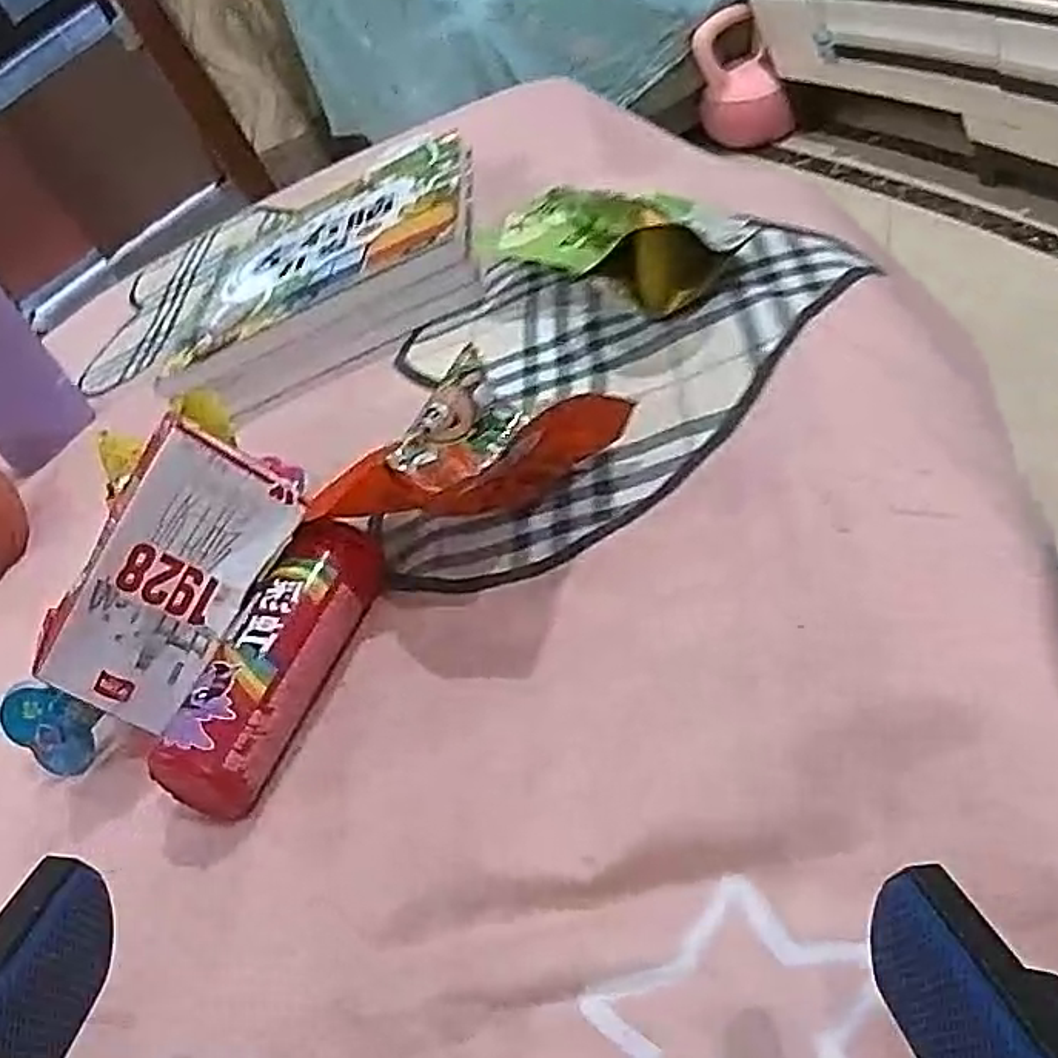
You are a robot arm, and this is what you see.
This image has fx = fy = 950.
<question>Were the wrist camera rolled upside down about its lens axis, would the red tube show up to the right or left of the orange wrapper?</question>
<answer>right</answer>
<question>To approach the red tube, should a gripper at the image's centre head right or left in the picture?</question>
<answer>left</answer>
